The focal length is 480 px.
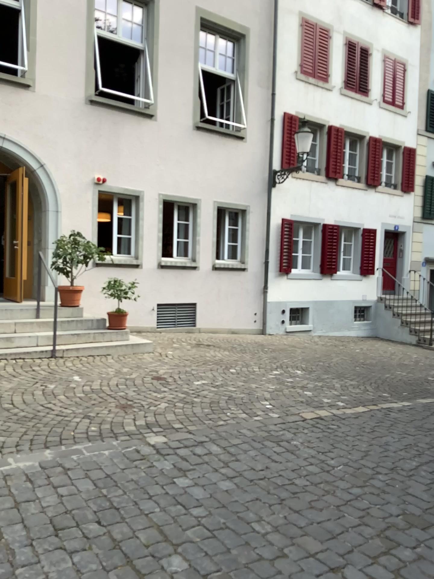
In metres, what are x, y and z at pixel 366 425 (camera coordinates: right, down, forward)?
(1.50, 1.39, 4.83)

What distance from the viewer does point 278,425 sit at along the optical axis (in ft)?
15.3

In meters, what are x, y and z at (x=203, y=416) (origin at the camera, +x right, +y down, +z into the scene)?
(-0.14, 1.28, 4.77)

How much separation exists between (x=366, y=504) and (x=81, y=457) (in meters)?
2.02

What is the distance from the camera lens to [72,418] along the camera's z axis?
14.3 feet

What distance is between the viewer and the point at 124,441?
392 centimetres

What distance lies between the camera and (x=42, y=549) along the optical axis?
7.66 ft

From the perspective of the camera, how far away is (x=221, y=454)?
380 centimetres

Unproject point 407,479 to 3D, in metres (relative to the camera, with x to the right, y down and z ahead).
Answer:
(1.38, 1.40, 3.49)

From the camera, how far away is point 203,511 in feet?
9.27

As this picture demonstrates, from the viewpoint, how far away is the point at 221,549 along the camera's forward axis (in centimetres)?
244

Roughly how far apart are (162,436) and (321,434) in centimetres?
149

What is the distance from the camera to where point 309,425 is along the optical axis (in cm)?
473

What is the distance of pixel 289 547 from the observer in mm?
2512
